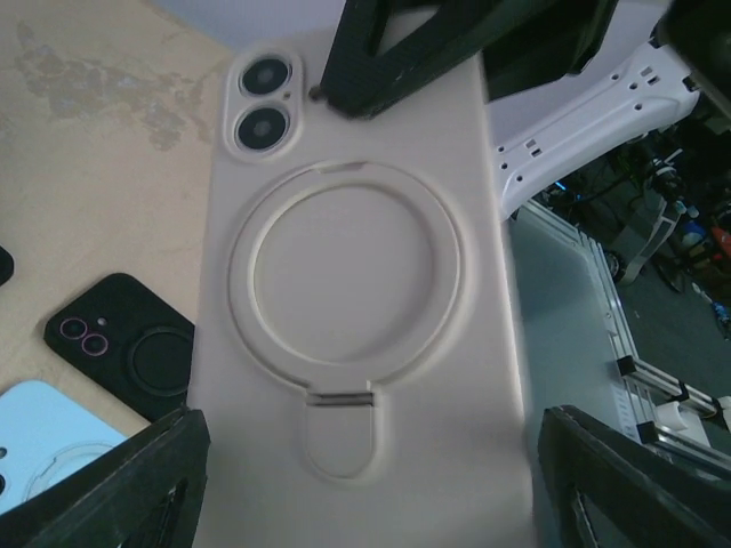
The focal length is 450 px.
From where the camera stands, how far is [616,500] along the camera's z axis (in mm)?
69

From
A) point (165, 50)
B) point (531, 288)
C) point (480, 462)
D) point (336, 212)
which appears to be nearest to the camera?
point (480, 462)

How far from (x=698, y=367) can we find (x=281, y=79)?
356.4 cm

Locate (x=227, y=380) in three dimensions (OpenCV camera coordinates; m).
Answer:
(-0.032, 0.024, 0.103)

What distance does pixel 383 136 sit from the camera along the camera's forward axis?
115 millimetres

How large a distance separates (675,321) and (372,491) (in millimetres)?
3604

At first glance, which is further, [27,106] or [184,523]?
[27,106]

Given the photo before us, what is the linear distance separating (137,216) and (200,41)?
0.971ft

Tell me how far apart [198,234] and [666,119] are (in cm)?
41.9

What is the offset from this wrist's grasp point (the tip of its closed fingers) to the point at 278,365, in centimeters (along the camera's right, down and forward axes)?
(-2.1, -1.4, 0.4)

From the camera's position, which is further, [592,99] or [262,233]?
[592,99]

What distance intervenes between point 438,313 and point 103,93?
473 millimetres

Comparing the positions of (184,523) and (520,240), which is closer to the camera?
(184,523)

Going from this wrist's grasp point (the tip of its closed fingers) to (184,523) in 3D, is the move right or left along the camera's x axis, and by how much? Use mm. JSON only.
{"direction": "left", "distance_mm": 37}

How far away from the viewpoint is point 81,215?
360 mm

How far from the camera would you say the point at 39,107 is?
38.7cm

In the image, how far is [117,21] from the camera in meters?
0.492

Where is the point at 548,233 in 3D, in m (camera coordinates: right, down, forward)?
(0.351, -0.081, 0.860)

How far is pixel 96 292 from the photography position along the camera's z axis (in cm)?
32.7

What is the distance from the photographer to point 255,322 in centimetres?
10.3

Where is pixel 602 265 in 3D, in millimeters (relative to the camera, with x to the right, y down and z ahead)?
(497, -21, 936)

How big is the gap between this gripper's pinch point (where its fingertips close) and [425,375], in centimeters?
1.7

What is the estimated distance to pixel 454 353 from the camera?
9.3cm

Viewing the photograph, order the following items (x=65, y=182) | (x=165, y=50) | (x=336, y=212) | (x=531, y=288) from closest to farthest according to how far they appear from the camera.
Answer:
1. (x=336, y=212)
2. (x=65, y=182)
3. (x=165, y=50)
4. (x=531, y=288)

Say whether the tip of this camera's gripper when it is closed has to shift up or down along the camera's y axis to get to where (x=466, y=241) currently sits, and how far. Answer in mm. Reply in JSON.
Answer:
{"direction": "up", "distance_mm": 41}

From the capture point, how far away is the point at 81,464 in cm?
27.2

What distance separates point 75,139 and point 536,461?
1.472 ft
